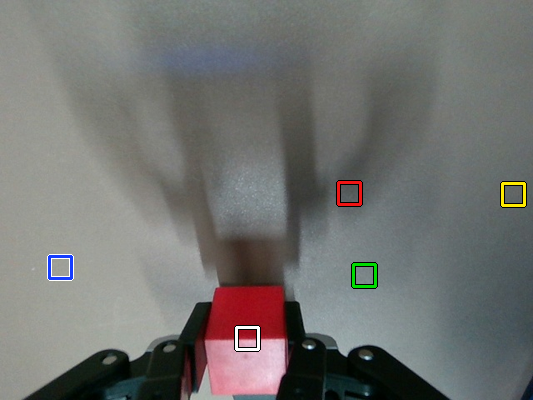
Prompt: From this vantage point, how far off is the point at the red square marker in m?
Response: 0.146 metres.

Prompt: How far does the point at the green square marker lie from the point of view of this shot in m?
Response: 0.173 metres.

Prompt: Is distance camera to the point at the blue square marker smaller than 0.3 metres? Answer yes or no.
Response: Yes.

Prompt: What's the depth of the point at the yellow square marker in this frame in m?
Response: 0.147 metres.

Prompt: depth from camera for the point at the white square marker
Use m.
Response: 0.135 metres.

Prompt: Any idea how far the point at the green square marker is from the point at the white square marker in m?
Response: 0.073 metres.

